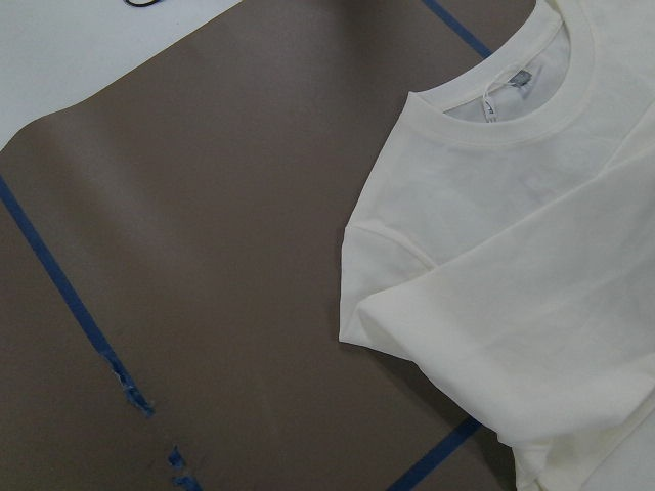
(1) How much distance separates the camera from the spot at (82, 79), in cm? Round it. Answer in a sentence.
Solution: From where the picture was taken, the spot at (82, 79) is about 54 cm away.
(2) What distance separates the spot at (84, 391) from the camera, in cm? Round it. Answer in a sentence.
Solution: The estimated depth of the spot at (84, 391) from the camera is 34 cm.
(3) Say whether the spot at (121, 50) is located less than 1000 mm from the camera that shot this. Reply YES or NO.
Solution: YES.
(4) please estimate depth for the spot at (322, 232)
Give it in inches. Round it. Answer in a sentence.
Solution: In this image, the depth of the spot at (322, 232) is roughly 15 in.
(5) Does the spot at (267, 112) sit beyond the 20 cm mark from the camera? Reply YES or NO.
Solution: YES.
